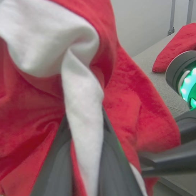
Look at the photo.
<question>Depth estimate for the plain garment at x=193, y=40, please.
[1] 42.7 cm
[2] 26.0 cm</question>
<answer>[1]</answer>
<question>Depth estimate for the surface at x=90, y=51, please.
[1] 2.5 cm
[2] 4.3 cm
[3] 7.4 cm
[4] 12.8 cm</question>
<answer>[3]</answer>
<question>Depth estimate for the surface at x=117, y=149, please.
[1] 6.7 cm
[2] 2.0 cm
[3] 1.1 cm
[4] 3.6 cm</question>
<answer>[1]</answer>
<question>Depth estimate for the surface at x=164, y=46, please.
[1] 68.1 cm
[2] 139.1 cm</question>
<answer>[1]</answer>
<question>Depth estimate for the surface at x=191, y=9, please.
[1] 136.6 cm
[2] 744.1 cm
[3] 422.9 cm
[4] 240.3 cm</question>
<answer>[1]</answer>
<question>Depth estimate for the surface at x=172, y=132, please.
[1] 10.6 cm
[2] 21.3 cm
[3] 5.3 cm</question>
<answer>[1]</answer>
